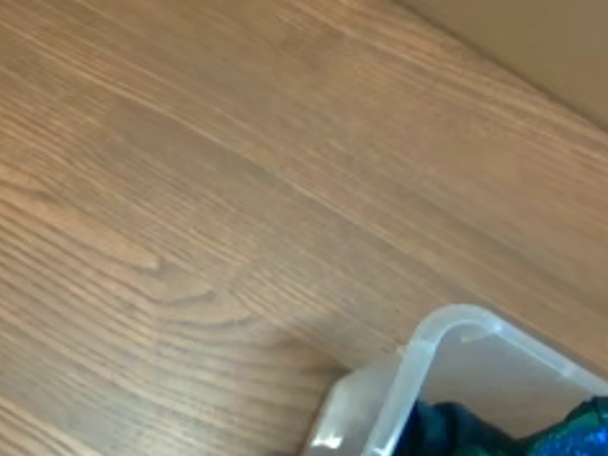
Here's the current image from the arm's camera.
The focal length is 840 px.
> So which is further, the spot at column 385, row 436 or the spot at column 99, row 166?
The spot at column 99, row 166
> Depth of the spot at column 462, row 86 from the viewer, in inches?
25.1 inches
> does the spot at column 199, row 233 exceed 40 inches in distance from the camera
No
> Camera distance of the spot at column 181, row 27, in inches?
22.4 inches
> What distance is there between the spot at column 99, row 166 and the spot at column 462, row 86, in inches?
10.6 inches
> Is the spot at column 421, row 446 in front of the spot at column 570, row 1, as seen from the camera?
Yes
> Compute the norm of the vector from the spot at column 199, row 233 to the spot at column 421, row 446. [inches]
7.3 inches
> I'm wondering how far the spot at column 181, row 27 is from the spot at column 570, row 1. [inches]
9.7 inches
